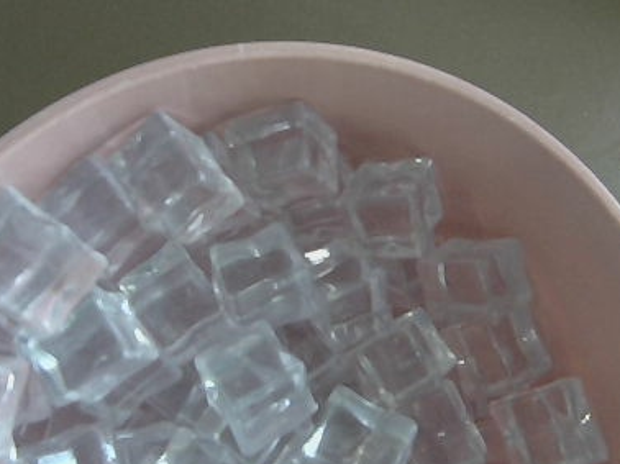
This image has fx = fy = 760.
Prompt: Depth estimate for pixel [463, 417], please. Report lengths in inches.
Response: 8.7

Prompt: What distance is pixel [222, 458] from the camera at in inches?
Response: 7.7

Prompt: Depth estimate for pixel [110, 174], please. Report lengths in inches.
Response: 7.0

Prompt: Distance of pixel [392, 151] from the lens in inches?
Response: 8.3

